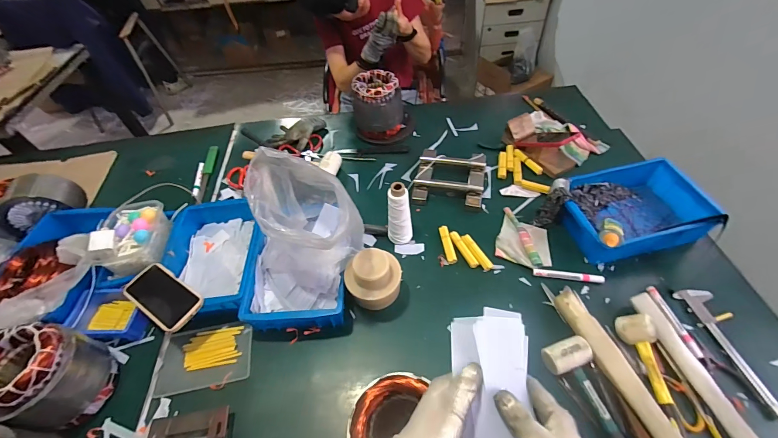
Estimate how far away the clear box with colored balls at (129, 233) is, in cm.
76.9
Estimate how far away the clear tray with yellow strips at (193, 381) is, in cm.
68.5
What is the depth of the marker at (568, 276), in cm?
73.4
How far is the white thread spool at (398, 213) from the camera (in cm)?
77.6
